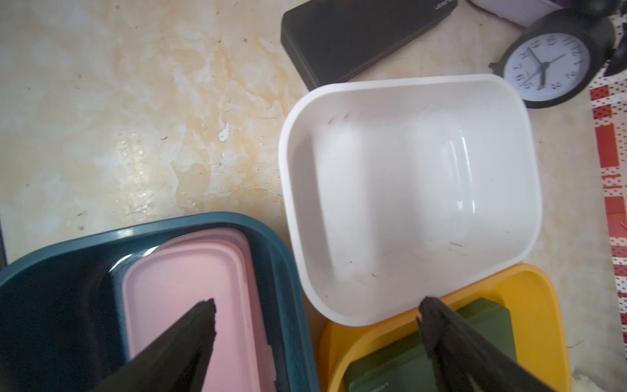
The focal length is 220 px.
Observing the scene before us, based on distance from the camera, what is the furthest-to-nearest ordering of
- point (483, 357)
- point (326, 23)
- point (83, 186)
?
1. point (326, 23)
2. point (83, 186)
3. point (483, 357)

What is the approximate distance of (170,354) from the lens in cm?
7.0

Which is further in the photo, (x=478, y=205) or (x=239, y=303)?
(x=478, y=205)

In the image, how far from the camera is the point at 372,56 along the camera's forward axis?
0.21 metres

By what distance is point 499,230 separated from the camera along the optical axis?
0.764 ft

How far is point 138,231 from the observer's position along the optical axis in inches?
4.70

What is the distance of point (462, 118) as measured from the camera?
25.2 cm

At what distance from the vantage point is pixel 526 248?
20.4cm

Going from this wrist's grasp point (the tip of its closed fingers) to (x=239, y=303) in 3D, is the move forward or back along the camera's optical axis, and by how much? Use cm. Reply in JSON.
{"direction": "forward", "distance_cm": 5.7}

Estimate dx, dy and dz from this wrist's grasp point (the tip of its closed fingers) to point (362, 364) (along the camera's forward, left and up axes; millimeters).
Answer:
(117, -44, -104)

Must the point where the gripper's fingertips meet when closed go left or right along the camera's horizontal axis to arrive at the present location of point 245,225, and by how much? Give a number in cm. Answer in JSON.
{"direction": "left", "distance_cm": 4.4}

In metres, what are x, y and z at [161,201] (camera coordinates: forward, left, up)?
(0.181, 0.127, -0.006)

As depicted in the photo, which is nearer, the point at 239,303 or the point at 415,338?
the point at 239,303

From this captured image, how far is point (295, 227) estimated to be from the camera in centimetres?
14.3

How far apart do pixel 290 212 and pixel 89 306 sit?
0.523 feet

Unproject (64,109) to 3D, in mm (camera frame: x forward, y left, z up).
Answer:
(165, 190, 59)

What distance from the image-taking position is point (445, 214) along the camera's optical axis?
25.7cm

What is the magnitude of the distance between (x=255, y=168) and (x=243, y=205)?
1.32 inches

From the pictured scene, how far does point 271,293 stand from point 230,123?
14.6cm

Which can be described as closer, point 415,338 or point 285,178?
point 285,178

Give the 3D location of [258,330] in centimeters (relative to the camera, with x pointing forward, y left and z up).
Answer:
(16.5, 4.3, -9.6)

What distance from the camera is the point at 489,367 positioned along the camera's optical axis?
6.4 cm

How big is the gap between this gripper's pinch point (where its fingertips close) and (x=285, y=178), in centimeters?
7.9

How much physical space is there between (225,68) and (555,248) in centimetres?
47.7

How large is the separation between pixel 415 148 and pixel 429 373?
0.21 meters

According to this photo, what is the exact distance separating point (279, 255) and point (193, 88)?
0.505ft

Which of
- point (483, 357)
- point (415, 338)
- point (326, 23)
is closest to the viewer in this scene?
point (483, 357)
